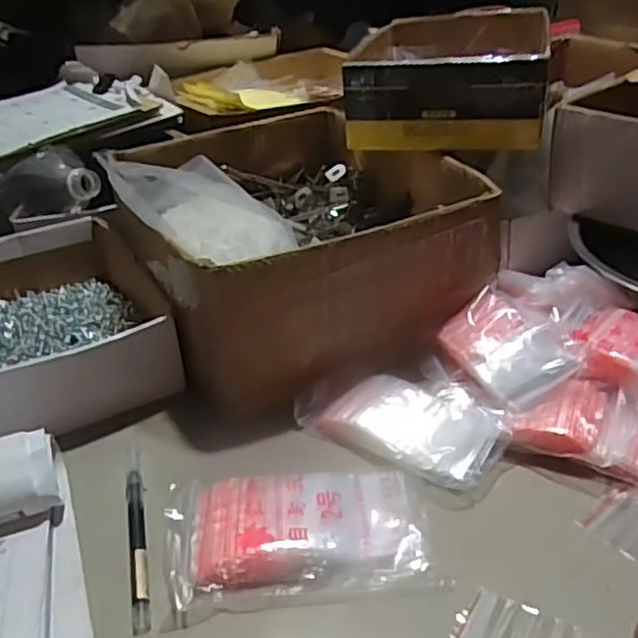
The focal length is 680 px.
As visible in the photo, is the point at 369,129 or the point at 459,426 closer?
the point at 459,426

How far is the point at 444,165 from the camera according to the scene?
591 mm

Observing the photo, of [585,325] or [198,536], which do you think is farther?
[585,325]

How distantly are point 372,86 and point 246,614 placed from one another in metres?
0.441

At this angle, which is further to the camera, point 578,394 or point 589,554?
point 578,394

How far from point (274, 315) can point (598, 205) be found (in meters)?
0.301

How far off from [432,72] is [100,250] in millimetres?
362

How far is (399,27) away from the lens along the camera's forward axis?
31.37 inches

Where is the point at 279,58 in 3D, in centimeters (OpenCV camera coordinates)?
(-6.1, -40.1, 104.6)

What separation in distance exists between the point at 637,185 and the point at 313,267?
27.7 cm

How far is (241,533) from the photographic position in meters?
0.377

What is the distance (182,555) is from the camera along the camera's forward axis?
0.377m

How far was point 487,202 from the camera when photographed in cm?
51.3

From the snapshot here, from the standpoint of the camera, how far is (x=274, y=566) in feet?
1.204

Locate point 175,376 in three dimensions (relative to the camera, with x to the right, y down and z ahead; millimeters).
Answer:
(-110, 44, 521)

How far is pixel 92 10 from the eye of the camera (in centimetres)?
104.8

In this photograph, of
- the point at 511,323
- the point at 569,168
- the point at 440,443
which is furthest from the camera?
the point at 569,168

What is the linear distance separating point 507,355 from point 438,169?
20.9cm

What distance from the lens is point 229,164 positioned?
735 mm

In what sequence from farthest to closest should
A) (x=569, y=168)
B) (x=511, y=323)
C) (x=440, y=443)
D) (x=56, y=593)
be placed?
(x=569, y=168) → (x=511, y=323) → (x=440, y=443) → (x=56, y=593)

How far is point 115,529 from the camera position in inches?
15.99

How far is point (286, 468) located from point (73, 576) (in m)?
0.135

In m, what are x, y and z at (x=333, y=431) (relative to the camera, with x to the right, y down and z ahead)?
(0.010, 0.076, 0.459)
